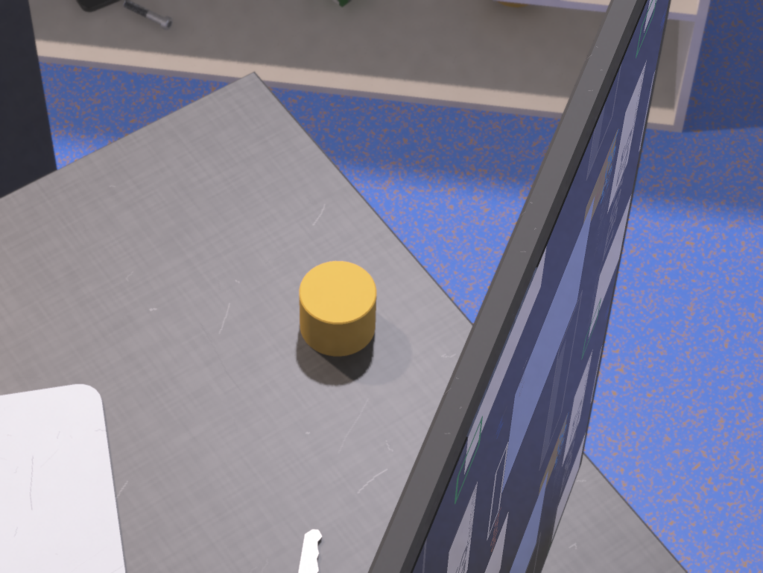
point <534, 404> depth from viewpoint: 63.8 cm
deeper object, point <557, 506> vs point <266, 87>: point <266, 87>
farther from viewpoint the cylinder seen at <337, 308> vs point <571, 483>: the cylinder seen at <337, 308>
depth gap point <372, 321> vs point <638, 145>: 32.9 cm
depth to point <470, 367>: 51.2 cm
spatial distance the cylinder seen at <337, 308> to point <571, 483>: 19.2 cm
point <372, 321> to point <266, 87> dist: 17.7 cm
